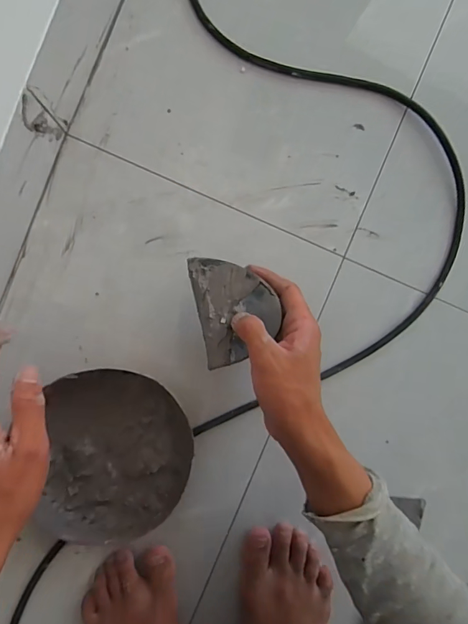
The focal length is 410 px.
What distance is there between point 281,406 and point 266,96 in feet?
1.03

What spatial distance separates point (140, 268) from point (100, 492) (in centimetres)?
23.2

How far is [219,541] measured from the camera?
457 millimetres

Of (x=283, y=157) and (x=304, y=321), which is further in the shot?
(x=283, y=157)

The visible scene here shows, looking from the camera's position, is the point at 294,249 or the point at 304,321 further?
the point at 294,249

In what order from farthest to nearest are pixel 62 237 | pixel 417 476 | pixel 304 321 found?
pixel 417 476 > pixel 62 237 > pixel 304 321

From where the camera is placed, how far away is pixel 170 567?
43.4cm

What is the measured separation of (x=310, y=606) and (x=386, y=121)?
1.721 ft

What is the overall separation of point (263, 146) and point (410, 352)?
0.29 m

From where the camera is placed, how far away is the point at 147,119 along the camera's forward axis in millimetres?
414

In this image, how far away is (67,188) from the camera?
1.347 ft

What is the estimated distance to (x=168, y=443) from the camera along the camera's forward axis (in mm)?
423

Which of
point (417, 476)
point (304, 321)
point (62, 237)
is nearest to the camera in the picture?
point (304, 321)

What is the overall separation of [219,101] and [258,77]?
47mm

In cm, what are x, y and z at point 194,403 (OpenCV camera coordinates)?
(-4.2, 9.8, 43.9)

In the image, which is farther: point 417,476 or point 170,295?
point 417,476

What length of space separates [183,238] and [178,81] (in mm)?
156

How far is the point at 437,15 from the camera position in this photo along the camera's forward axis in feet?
1.44

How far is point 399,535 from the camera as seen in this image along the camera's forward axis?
0.32 m

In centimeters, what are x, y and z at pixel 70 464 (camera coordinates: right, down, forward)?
(-16.9, 15.7, 42.3)

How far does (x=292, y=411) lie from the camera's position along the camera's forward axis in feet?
1.04

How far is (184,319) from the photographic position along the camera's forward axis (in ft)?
1.42

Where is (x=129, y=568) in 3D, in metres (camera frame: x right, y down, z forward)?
(-0.108, 0.264, 0.423)
